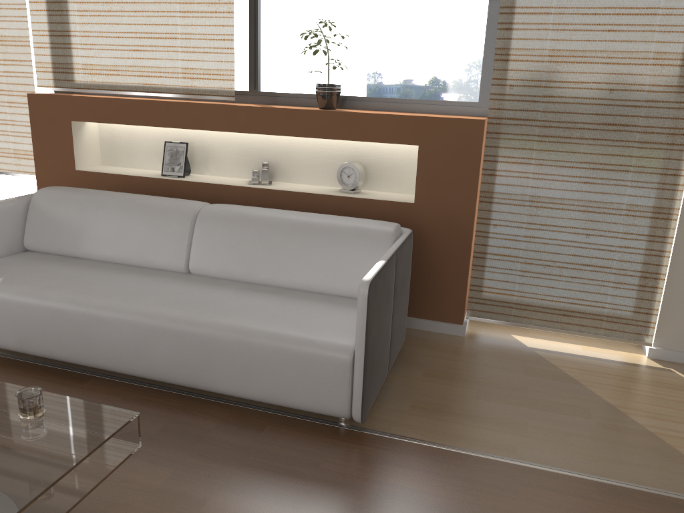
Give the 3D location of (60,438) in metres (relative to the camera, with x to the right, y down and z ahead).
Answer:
(-0.84, 0.55, 1.78)

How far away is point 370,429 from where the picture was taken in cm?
242

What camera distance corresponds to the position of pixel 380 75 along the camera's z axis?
11.4 ft

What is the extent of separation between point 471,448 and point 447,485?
0.88 feet

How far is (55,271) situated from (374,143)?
1.87 m

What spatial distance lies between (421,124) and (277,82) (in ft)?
3.46

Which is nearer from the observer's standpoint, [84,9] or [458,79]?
[458,79]

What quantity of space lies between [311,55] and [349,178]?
79 cm

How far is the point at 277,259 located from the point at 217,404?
0.75 metres

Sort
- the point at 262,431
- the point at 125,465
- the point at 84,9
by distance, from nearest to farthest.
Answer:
the point at 125,465, the point at 262,431, the point at 84,9

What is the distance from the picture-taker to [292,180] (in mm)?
3709

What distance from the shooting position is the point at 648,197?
2.98 m

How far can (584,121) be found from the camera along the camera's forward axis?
298cm

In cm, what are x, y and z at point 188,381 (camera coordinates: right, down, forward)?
(-66, 53, 253)

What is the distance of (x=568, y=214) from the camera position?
3.12m

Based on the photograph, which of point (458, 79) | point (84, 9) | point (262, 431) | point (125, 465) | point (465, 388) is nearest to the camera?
point (125, 465)

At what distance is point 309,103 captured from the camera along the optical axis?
3606 millimetres

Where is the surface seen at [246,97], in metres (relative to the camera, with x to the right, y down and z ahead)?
(-0.60, -1.00, 3.72)

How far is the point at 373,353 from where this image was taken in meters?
2.35

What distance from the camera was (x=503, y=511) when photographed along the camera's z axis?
1984 mm

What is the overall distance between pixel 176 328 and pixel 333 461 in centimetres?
85

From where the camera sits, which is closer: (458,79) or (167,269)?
(167,269)

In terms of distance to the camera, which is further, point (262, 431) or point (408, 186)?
point (408, 186)
